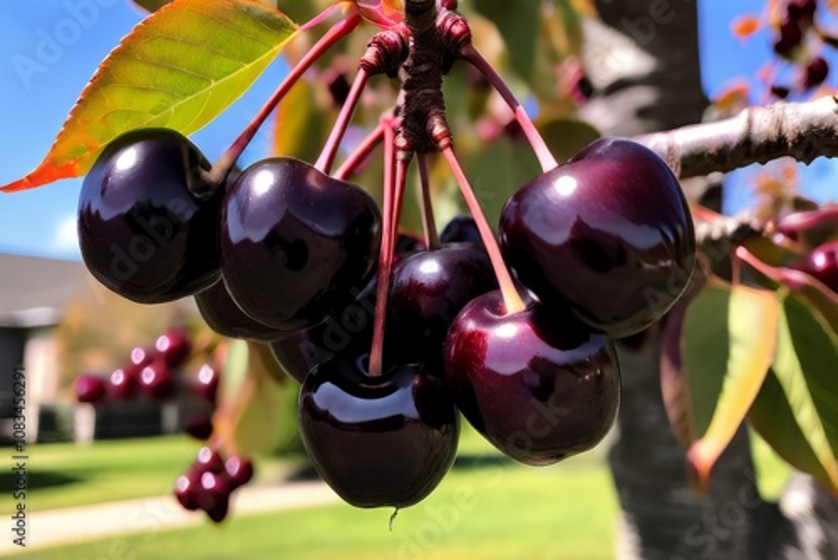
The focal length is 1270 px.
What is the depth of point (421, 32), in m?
0.183
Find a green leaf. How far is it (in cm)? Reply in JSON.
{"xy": [726, 362], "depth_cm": 22.7}
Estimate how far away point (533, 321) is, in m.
0.168
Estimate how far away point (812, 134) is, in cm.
19.7
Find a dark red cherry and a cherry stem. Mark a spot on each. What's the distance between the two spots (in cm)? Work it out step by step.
Dark red cherry: at (604, 237), depth: about 16.1 cm
Cherry stem: at (386, 252), depth: about 17.9 cm
Offset in the image plane: about 2.8 cm
Depth offset = 17.9 - 16.1 = 1.8 cm
Distance = sqrt(offset in the image plane^2 + depth offset^2) = sqrt(2.8^2 + 1.8^2) = 3.3 cm
